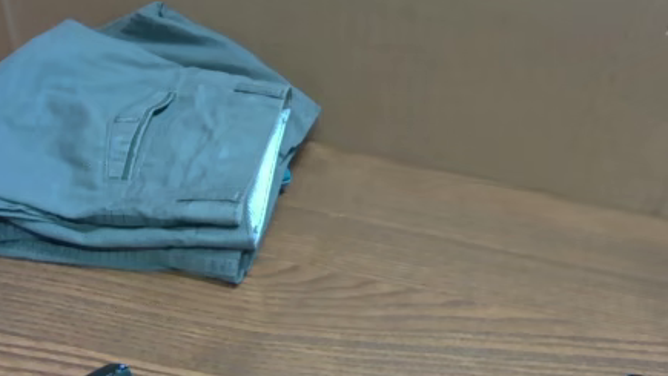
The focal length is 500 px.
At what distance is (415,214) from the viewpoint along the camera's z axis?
50.8 centimetres

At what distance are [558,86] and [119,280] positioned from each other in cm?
48.0

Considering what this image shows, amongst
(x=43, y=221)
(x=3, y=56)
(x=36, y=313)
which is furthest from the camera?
(x=3, y=56)

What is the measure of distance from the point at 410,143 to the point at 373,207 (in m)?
0.137

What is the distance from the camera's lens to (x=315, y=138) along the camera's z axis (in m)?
0.622

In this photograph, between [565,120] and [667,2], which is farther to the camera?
[565,120]

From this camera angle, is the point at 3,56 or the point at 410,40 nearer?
the point at 410,40

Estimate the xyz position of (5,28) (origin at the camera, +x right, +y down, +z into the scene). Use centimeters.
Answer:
(-37.3, -18.1, 61.2)

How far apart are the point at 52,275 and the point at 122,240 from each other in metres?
0.050

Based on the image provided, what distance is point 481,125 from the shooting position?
582 millimetres

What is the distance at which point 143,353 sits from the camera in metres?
0.301

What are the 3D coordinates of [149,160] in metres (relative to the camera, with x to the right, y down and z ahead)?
(-0.142, -0.021, 0.404)

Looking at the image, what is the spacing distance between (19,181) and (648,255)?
583 millimetres

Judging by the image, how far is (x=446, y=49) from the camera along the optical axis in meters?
0.548

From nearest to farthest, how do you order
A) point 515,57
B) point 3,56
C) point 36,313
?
point 36,313 → point 515,57 → point 3,56

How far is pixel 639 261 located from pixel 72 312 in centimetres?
51.7

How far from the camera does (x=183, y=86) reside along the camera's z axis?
0.490m

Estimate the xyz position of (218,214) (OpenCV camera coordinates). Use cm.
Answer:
(-8.0, 1.9, 35.9)

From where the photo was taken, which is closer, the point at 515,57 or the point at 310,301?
the point at 310,301

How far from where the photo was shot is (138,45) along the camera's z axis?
53.3 centimetres

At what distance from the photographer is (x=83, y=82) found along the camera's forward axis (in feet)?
1.519

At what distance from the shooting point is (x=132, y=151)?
0.409 m

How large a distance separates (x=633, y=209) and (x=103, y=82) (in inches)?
24.29
